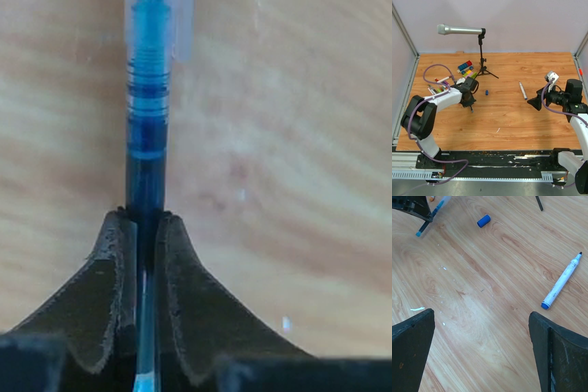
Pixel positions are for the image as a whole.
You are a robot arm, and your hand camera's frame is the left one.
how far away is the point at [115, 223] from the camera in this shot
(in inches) 5.3
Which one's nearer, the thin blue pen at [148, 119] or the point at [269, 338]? point at [269, 338]
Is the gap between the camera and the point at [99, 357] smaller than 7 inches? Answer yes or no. yes
